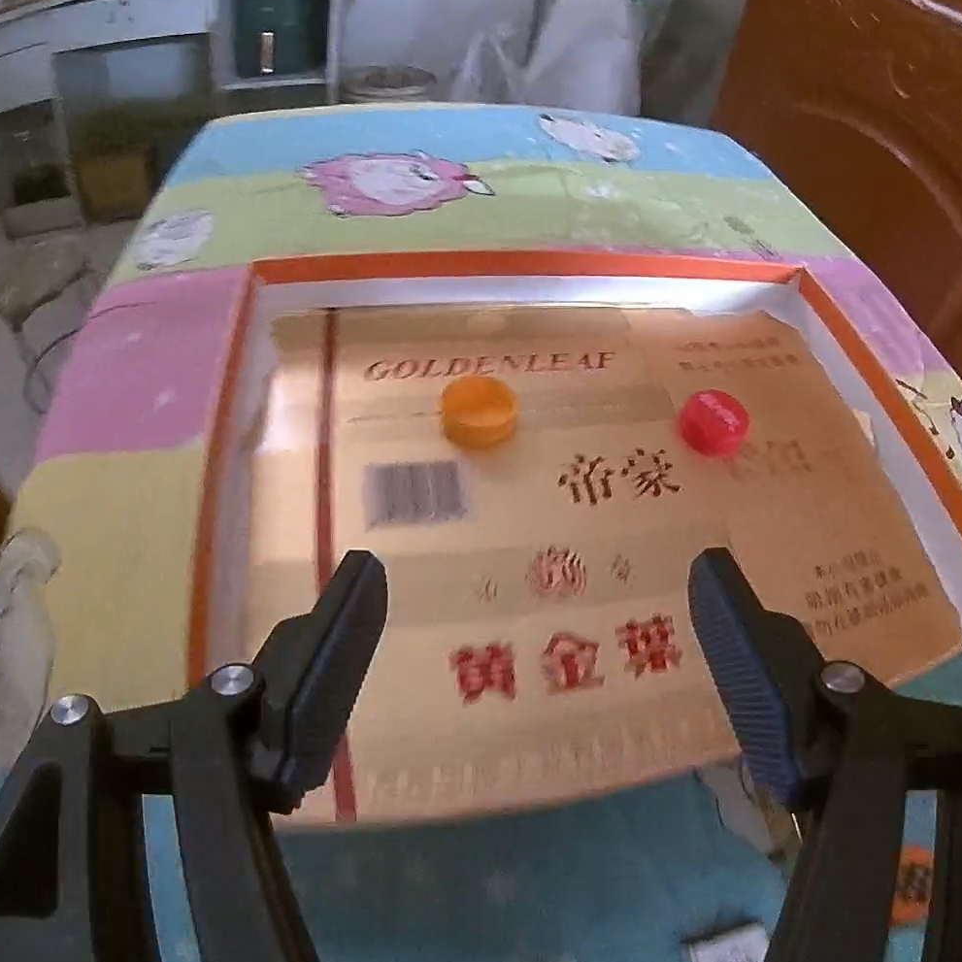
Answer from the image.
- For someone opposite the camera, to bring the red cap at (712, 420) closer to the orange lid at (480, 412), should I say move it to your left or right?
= right
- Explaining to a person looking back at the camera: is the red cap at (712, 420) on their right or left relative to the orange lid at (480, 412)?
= left
